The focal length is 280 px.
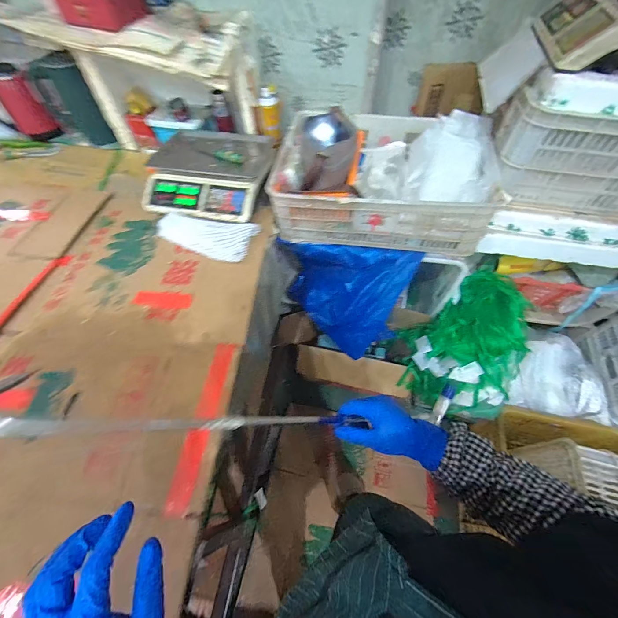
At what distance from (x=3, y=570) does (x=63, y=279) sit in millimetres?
586

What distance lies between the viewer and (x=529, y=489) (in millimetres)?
327

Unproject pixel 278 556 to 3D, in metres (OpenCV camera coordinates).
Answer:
(-0.112, 0.916, 1.047)

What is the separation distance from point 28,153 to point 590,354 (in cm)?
233.9

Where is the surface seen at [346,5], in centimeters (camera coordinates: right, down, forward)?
(9.9, -79.7, 74.3)

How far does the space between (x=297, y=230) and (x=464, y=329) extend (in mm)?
606

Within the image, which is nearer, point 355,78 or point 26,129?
point 355,78

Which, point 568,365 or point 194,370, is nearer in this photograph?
point 194,370

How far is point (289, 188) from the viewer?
0.74 metres

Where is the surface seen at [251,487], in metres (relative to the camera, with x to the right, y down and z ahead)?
(-0.207, 0.637, 1.010)

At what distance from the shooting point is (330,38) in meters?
0.80

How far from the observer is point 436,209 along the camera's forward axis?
0.69m

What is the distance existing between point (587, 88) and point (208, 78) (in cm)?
87.1

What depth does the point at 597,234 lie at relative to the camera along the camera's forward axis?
76.3cm

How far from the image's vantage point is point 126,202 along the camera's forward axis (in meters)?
0.90

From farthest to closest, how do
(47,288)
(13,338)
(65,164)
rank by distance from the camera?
(65,164) → (47,288) → (13,338)

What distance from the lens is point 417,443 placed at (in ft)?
1.25

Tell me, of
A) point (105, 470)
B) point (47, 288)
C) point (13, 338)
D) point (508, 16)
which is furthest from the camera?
point (508, 16)

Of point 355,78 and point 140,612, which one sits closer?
point 140,612

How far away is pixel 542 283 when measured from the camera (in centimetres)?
105.5

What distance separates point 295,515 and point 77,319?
1.04 meters

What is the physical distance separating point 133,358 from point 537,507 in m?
0.69

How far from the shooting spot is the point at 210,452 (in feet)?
1.61
